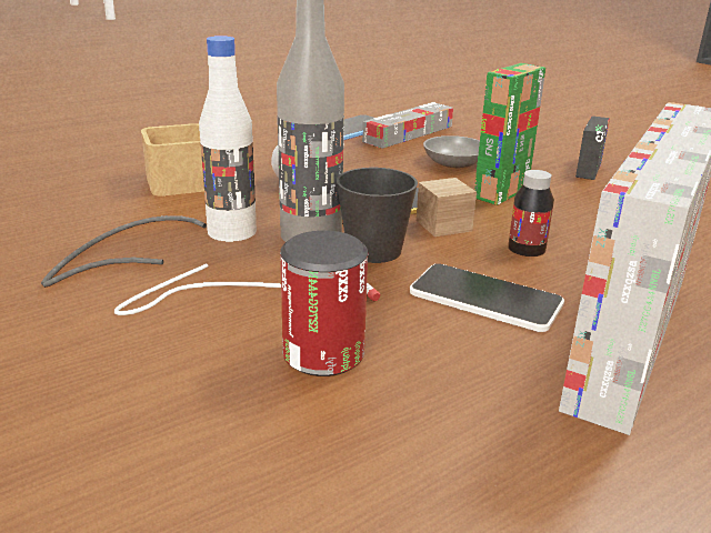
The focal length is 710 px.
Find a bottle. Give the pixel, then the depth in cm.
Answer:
(531,214), 81.6 cm

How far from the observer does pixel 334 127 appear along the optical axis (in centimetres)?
79.2

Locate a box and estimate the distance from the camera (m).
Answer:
(638, 267), 0.505 m

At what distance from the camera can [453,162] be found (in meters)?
1.08

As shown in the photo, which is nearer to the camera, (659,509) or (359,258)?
(659,509)

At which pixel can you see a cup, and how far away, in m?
(377, 212), 0.776 m

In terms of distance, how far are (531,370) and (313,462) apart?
22.4cm

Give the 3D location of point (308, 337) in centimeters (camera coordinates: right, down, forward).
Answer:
(-4.0, 5.9, 60.0)

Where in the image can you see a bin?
(173,159)

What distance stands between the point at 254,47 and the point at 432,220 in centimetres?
124.9

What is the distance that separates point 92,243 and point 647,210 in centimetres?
61.5

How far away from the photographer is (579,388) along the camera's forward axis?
1.861 ft

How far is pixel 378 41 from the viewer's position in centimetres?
206.4

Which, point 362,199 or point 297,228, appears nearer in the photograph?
point 362,199

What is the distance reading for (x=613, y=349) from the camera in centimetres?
53.9

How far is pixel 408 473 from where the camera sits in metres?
0.52

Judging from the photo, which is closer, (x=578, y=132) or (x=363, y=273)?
(x=363, y=273)

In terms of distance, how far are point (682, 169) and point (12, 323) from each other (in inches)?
23.97

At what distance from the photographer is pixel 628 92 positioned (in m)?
1.58

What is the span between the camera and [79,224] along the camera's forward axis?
2.917 feet

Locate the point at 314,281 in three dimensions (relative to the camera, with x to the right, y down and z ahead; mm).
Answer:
(-33, 12, 573)
